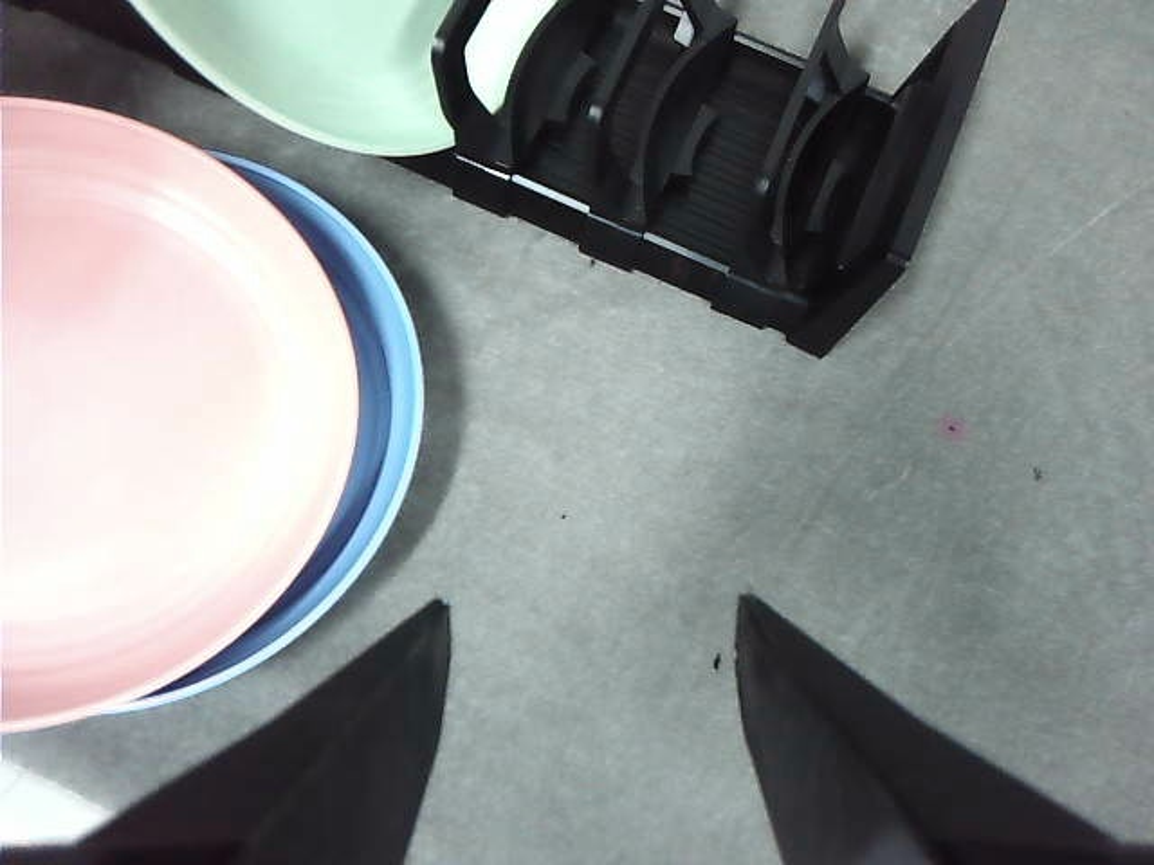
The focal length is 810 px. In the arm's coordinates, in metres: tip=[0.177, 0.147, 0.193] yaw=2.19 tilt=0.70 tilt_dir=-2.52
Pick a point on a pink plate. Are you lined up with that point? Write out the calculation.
Pink plate: pixel (183, 364)
Where the gripper would land if lowered straight down: (589, 673)
Error right in the picture ~ -0.151 m
Error up in the picture ~ 0.107 m
Picture right, in the arm's axes = (cos(yaw), sin(yaw)) = (cos(2.19), sin(2.19)) = (-0.580, 0.814)
Picture up, in the arm's axes = (-sin(yaw), cos(yaw)) = (-0.814, -0.580)
Move = error right * picture right + error up * picture up = -0.151 * (-0.580, 0.814) + 0.107 * (-0.814, -0.580) = (0.000, -0.185) m
Target = tip + move = (0.177, 0.147) + (0.000, -0.185) = (0.177, -0.038) m
Length of the move = sqrt(0.000**2 + (-0.185)**2) = 0.185 m
Lined up (within 0.02 m)? 0.185 >= 0.02, so no
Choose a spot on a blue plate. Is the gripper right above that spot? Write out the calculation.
Blue plate: pixel (383, 332)
Where the gripper would land if lowered straight down: (589, 673)
Error right in the picture ~ -0.076 m
Error up in the picture ~ 0.116 m
Picture right, in the arm's axes = (cos(yaw), sin(yaw)) = (cos(2.19), sin(2.19)) = (-0.580, 0.814)
Picture up, in the arm's axes = (-sin(yaw), cos(yaw)) = (-0.814, -0.580)
Move = error right * picture right + error up * picture up = -0.076 * (-0.580, 0.814) + 0.116 * (-0.814, -0.580) = (-0.050, -0.129) m
Target = tip + move = (0.177, 0.147) + (-0.050, -0.129) = (0.127, 0.018) m
Length of the move = sqrt((-0.050)**2 + (-0.129)**2) = 0.138 m
Lined up (within 0.02 m)? 0.138 >= 0.02, so no
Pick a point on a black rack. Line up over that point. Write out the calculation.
Black rack: pixel (727, 166)
Where the gripper would land if lowered straight down: (589, 673)
Error right in the picture ~ 0.055 m
Error up in the picture ~ 0.201 m
Picture right, in the arm's axes = (cos(yaw), sin(yaw)) = (cos(2.19), sin(2.19)) = (-0.580, 0.814)
Picture up, in the arm's axes = (-sin(yaw), cos(yaw)) = (-0.814, -0.580)
Move = error right * picture right + error up * picture up = 0.055 * (-0.580, 0.814) + 0.201 * (-0.814, -0.580) = (-0.196, -0.072) m
Target = tip + move = (0.177, 0.147) + (-0.196, -0.072) = (-0.019, 0.075) m
Length of the move = sqrt((-0.196)**2 + (-0.072)**2) = 0.209 m
Lined up to begin with (within 0.02 m)? 0.209 >= 0.02, so no
